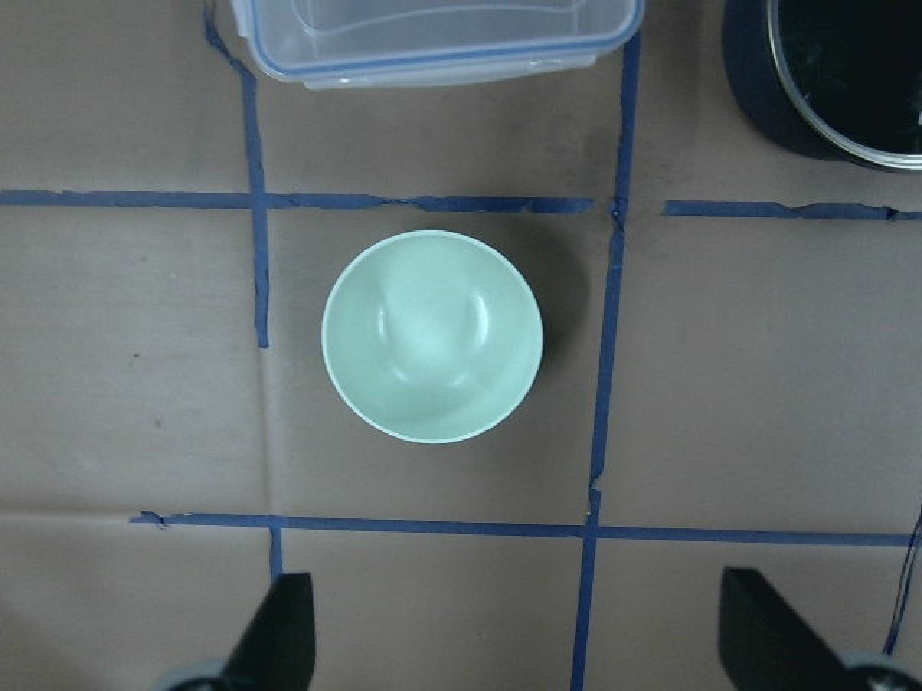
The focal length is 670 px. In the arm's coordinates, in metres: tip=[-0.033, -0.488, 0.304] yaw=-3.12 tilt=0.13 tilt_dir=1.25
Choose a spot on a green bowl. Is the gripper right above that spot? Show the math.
Green bowl: at (434, 334)
Where the gripper would land: (502, 340)
Gap right in the picture: about -0.046 m
Gap up in the picture: about 0.002 m
Picture right, in the arm's axes = (cos(yaw), sin(yaw)) = (cos(-3.12), sin(-3.12)) = (-1.000, -0.022)
Picture up, in the arm's axes = (-sin(yaw), cos(yaw)) = (0.022, -1.000)
Move = gap right * picture right + gap up * picture up = -0.046 * (-1.000, -0.022) + 0.002 * (0.022, -1.000) = (0.046, -0.001) m
Target = tip + move = (-0.033, -0.488) + (0.046, -0.001) = (0.013, -0.489) m
Distance to move = sqrt(0.046^2 + (-0.001)^2) = 0.046 m
Lined up (within 0.02 m)? 0.046 >= 0.02, so no
